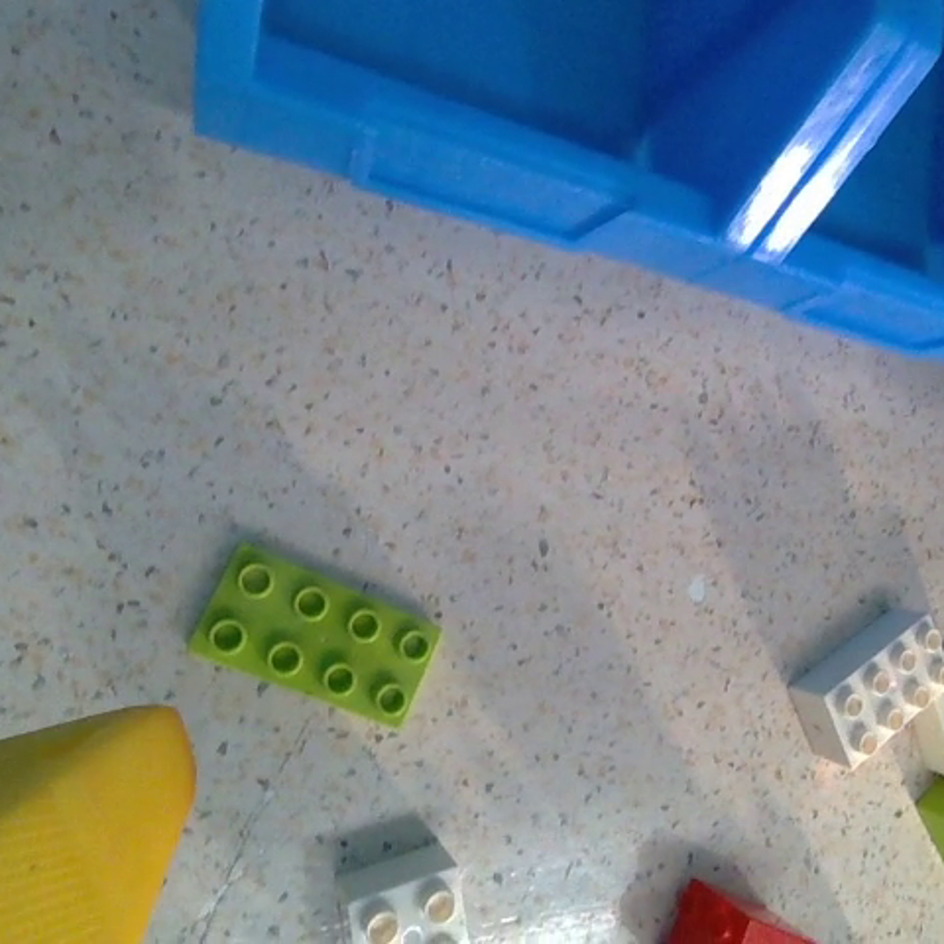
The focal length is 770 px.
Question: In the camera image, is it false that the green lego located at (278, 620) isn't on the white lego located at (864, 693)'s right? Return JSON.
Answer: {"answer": "no"}

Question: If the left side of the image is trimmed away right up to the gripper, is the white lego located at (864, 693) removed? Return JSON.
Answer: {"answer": "no"}

